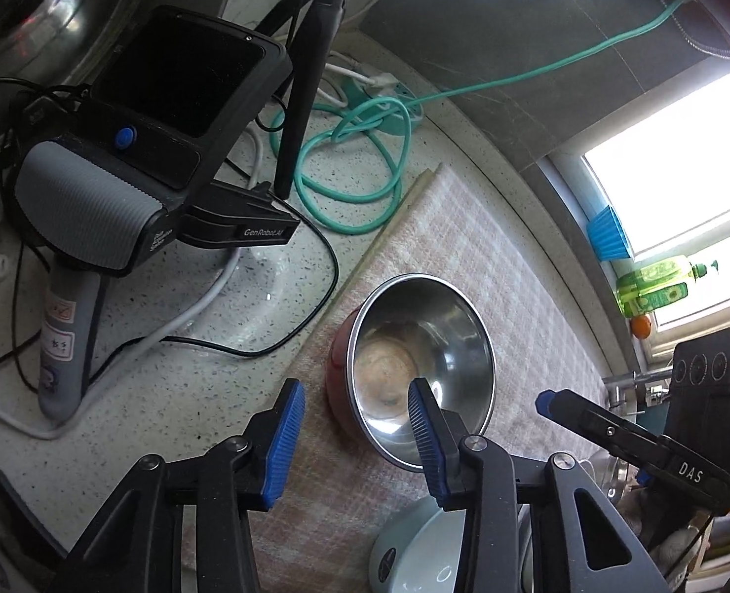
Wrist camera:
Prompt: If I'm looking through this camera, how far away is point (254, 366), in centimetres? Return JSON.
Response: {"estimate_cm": 18.9}

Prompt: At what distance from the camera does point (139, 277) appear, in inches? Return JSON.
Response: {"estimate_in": 6.4}

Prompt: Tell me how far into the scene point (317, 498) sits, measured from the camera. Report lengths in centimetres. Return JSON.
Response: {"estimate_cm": 15.6}

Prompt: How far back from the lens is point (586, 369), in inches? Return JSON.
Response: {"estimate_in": 16.1}

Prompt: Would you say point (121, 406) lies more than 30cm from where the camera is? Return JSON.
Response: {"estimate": false}

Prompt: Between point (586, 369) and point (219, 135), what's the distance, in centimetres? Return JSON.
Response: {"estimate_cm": 56.7}

